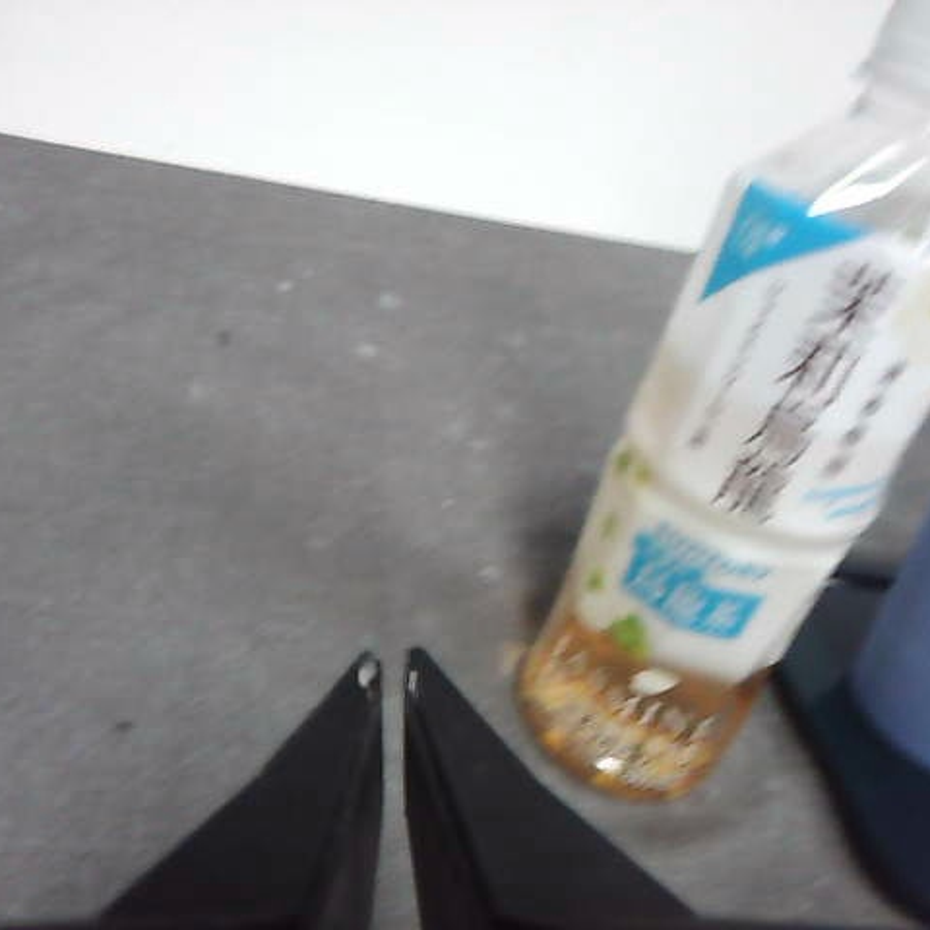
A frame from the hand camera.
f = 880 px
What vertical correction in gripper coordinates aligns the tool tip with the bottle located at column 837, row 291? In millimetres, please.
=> The up/down move of the end effector in its own frame that lines it up with the bottle located at column 837, row 291 is 42 mm up.
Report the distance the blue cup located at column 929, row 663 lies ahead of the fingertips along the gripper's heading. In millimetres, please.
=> I'd say 138 mm.
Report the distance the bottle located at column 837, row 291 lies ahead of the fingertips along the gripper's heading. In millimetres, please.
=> I'd say 74 mm.
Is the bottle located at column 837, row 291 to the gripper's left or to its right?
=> I'm going with right.
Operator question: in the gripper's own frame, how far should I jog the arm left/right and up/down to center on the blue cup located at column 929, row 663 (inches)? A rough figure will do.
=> The gripper should go 7 in right and 3 in down.
